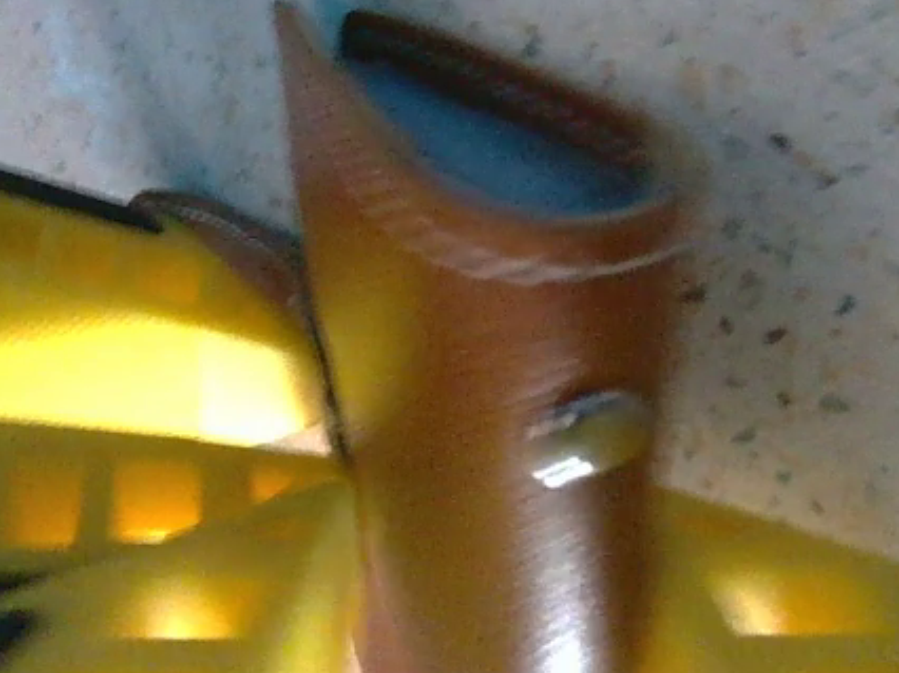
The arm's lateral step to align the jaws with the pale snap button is 0.8 cm to the right.
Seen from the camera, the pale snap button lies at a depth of 7.2 cm.
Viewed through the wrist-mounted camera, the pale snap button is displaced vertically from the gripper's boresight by 2.3 cm up.
